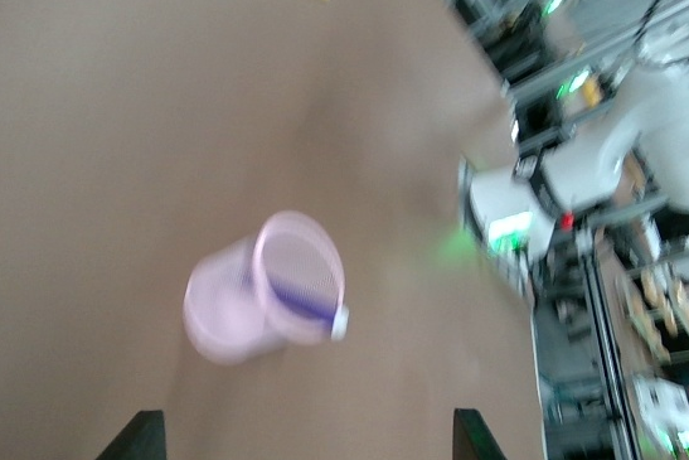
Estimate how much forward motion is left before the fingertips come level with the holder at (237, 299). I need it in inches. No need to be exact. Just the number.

8

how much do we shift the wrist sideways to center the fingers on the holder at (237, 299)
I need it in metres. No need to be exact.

left: 0.07

